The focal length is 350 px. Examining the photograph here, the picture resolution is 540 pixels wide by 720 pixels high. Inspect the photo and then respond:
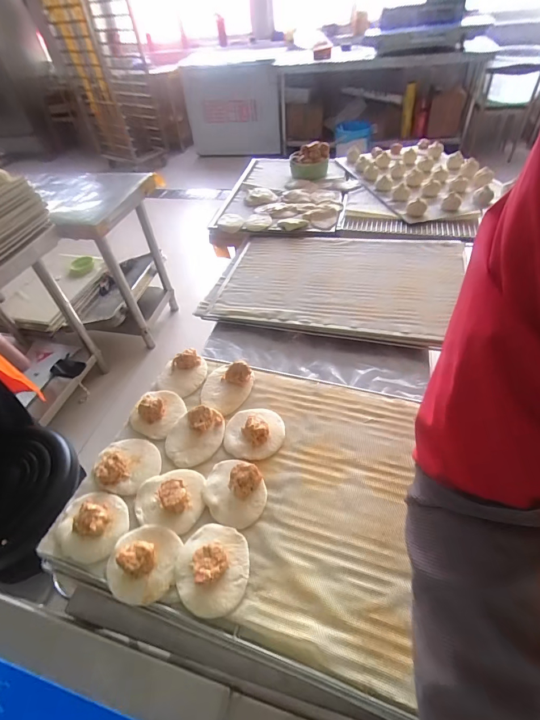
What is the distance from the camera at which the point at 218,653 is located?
0.441 meters

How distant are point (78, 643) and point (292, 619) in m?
0.256

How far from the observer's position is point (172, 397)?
2.098ft

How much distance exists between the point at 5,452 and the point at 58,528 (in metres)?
0.425

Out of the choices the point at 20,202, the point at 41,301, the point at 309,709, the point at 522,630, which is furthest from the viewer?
the point at 41,301

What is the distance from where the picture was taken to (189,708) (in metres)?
0.378

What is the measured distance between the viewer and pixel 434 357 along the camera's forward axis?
726mm

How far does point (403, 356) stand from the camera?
758 millimetres

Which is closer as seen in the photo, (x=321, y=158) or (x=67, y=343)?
(x=321, y=158)

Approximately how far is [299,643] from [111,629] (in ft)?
0.854

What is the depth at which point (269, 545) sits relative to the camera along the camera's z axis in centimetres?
46.3

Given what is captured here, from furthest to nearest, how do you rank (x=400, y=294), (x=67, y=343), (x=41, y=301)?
(x=41, y=301) → (x=67, y=343) → (x=400, y=294)

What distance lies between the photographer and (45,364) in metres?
1.793

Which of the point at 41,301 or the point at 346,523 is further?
the point at 41,301

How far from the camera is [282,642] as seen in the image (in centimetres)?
39.5

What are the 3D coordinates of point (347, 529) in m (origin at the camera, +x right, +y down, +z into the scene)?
(0.105, 0.229, 0.474)

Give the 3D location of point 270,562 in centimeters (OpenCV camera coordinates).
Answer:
(0.0, 25.9, 44.9)

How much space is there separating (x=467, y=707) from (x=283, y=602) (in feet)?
0.723

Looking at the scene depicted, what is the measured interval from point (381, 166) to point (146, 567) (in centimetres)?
144.7

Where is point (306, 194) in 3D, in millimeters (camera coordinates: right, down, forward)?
(126, -581, 1234)

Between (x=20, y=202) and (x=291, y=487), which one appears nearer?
(x=291, y=487)

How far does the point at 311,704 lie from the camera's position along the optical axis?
39.3cm

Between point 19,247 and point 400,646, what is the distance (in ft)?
4.988
